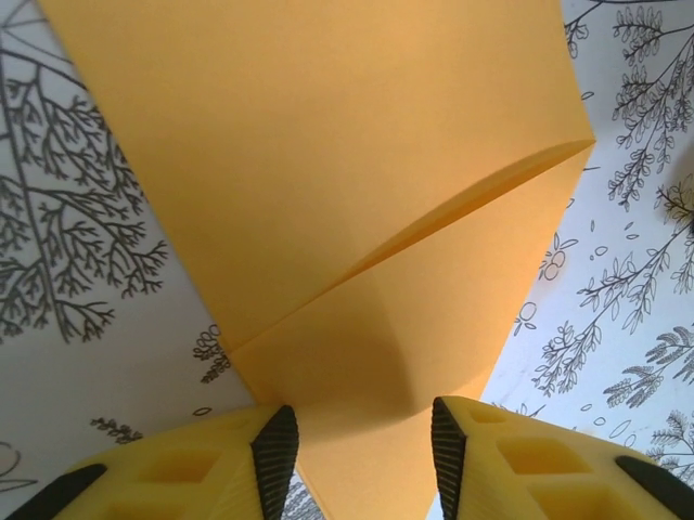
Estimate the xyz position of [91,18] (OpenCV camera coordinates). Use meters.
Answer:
(-0.038, -0.035, 0.061)

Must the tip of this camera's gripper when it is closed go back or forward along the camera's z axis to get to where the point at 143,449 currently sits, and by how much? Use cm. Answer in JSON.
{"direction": "back", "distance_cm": 2.6}

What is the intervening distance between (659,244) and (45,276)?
164 millimetres

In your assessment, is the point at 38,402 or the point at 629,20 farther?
the point at 629,20

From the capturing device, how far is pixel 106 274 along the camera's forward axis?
0.231ft

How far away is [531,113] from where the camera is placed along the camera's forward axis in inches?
3.92

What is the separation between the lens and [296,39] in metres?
0.074

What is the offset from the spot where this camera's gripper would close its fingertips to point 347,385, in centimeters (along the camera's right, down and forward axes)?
(-0.3, -0.6, 0.2)

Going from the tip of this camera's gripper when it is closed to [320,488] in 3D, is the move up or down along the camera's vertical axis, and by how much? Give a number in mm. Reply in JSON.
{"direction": "down", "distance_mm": 20}

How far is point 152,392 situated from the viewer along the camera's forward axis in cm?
7.8

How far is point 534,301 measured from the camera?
117 mm

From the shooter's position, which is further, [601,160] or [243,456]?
[601,160]

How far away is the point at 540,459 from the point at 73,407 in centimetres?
8.1

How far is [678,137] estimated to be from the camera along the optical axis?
126 mm

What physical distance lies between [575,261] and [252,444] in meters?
0.100

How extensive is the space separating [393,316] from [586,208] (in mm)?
65

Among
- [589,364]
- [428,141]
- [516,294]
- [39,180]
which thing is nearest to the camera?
[39,180]

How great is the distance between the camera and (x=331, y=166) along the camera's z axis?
0.082 metres

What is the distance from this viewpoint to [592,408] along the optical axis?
14.3 cm

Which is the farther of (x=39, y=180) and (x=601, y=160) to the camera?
(x=601, y=160)

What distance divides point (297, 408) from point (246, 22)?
7.6 cm

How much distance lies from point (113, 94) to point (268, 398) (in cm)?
6.3

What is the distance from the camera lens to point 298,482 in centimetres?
9.8

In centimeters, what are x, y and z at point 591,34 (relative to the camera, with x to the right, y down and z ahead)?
(5.8, -5.5, 10.1)

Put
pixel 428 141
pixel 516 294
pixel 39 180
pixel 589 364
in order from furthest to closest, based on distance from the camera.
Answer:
1. pixel 589 364
2. pixel 516 294
3. pixel 428 141
4. pixel 39 180

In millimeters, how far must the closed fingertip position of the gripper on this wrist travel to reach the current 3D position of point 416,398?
19

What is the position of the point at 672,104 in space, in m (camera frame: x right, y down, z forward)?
(0.093, -0.045, 0.121)
